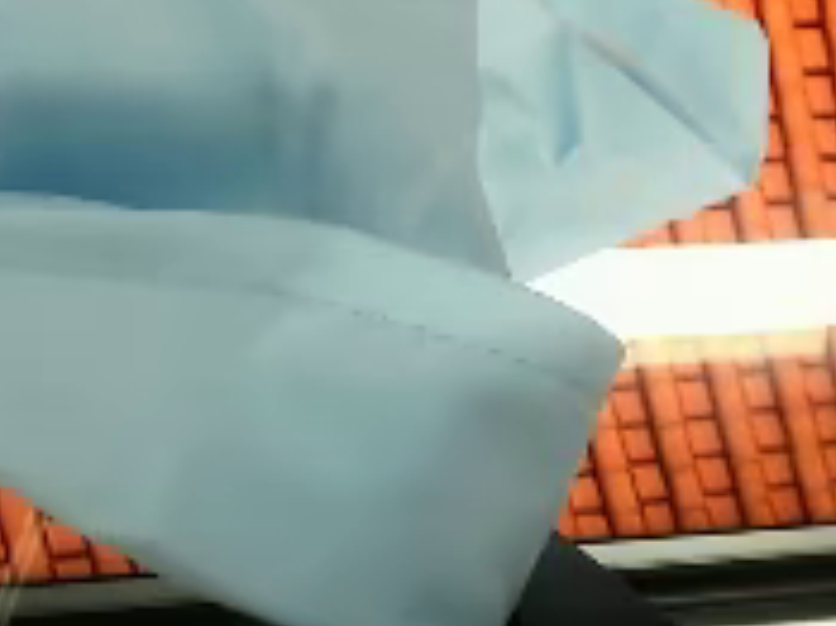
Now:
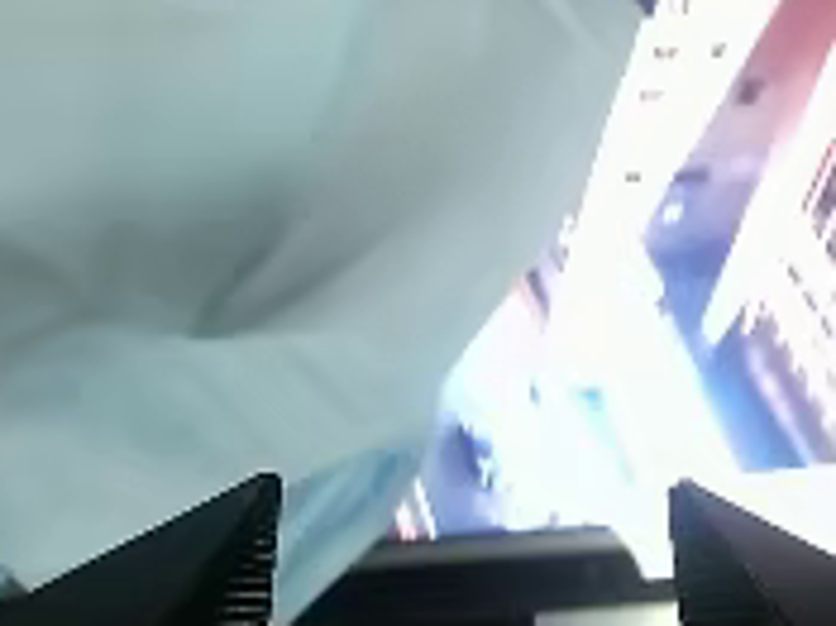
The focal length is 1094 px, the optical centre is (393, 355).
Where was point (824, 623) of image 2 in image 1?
on the gripper
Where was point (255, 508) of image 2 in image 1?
on the gripper
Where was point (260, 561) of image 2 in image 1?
on the gripper
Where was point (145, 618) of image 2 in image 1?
on the gripper
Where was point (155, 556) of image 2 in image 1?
on the gripper
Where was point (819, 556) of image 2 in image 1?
on the gripper
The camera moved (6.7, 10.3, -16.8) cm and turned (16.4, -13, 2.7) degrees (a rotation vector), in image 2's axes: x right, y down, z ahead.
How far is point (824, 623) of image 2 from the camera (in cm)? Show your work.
Match in image 1: it moves with the camera, so can't triangulate
Depth ≈ 12.4 cm
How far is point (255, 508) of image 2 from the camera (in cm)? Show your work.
Match in image 1: it moves with the camera, so can't triangulate
Depth ≈ 16.3 cm
